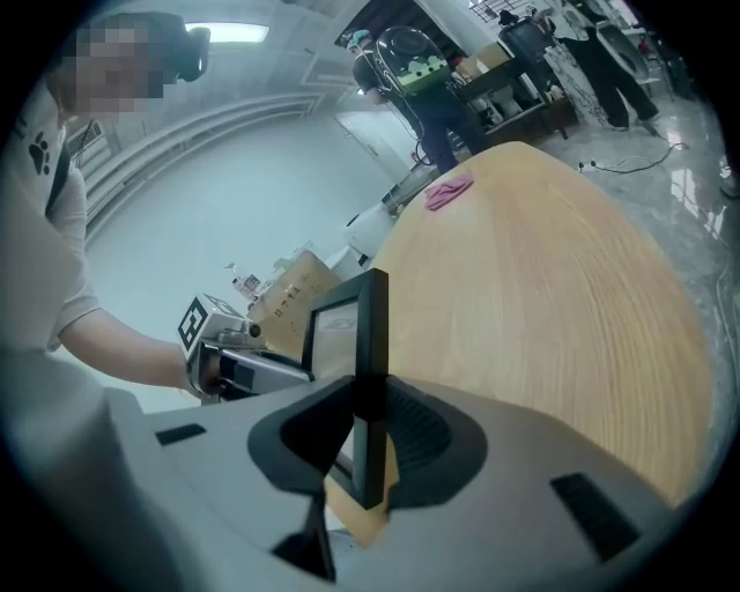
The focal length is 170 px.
Which is the far one, the spot at (401, 148) or the spot at (453, 269)? Answer in a sentence.

Of the pair the spot at (401, 148) and the spot at (453, 269), the one farther out is the spot at (401, 148).

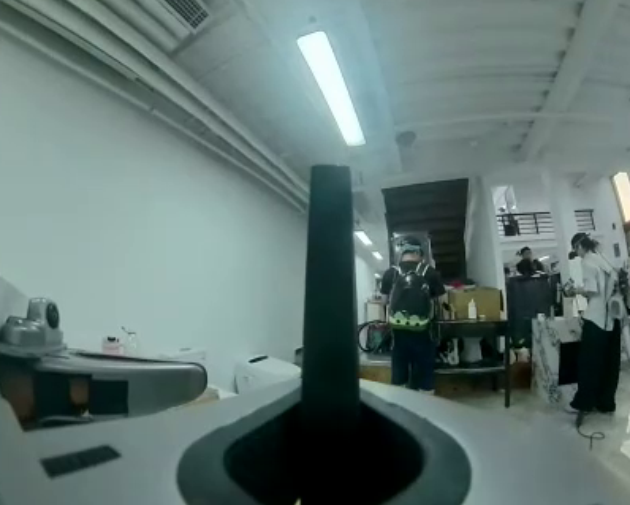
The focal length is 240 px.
Which is the far one, the spot at (121, 178) or the spot at (268, 306)? Answer in a sentence.

Of the pair the spot at (121, 178) and the spot at (268, 306), the one farther out is the spot at (268, 306).

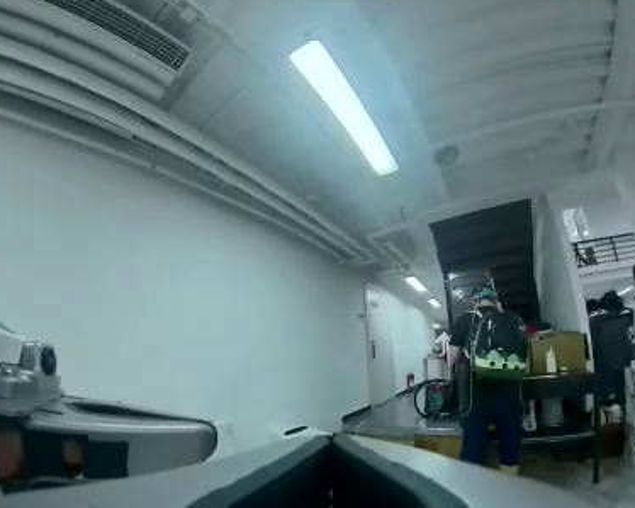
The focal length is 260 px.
Which is the far one, the spot at (274, 128) or the spot at (467, 169)? Answer in a sentence.

Of the pair the spot at (274, 128) and the spot at (467, 169), the one farther out is the spot at (467, 169).

